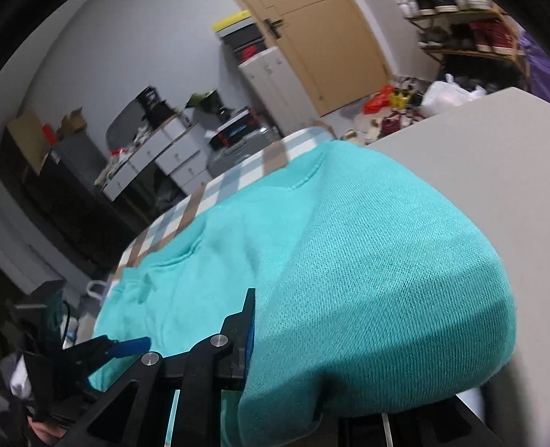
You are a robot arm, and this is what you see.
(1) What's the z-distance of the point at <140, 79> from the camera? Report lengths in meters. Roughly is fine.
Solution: 1.4
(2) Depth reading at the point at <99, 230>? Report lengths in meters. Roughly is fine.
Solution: 1.7
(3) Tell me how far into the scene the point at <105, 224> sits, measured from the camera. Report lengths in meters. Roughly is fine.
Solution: 1.7
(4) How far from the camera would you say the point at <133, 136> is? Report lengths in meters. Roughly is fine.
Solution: 1.6
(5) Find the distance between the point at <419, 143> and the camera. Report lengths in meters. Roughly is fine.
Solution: 0.2
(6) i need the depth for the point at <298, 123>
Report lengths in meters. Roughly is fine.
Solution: 1.4
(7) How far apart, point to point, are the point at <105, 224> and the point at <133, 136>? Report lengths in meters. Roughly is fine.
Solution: 0.8
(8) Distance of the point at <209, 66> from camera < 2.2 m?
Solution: yes
